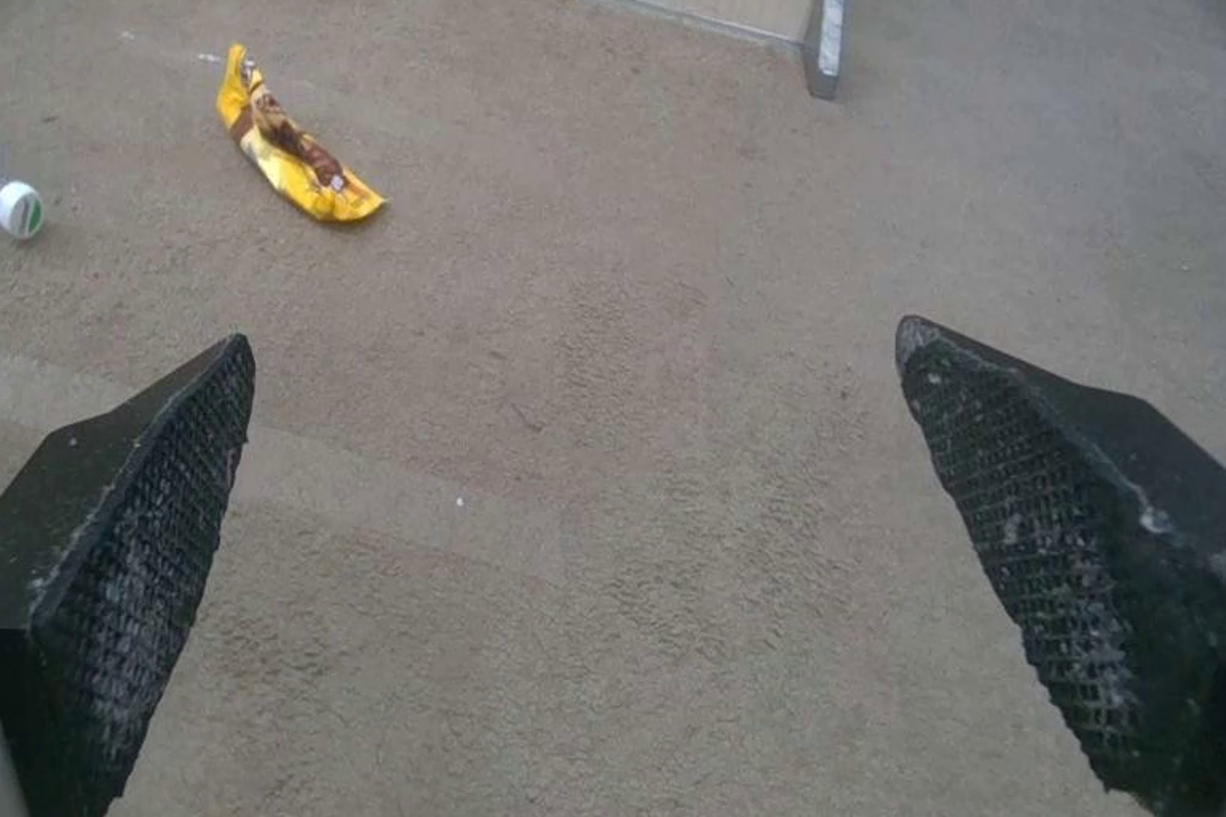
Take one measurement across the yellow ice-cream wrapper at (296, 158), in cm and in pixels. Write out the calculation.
Physical size ≈ 19.4 cm
Edge pixels: (224, 78), (354, 221)
Size in pixels = √((354 - 224)² + (221 - 78)²) = 193 px
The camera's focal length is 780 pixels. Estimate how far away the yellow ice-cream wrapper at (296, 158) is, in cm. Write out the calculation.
Distance = focal length × physical size / size in pixels = 780 × 19.4 / 193 = 78.4 cm
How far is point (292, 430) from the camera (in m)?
0.55
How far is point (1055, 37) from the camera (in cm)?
142.3
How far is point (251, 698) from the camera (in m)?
0.42
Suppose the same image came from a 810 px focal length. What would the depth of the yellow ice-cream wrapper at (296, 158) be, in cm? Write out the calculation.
Distance = focal length × physical size / size in pixels = 810 × 19.4 / 193 = 81.4 cm
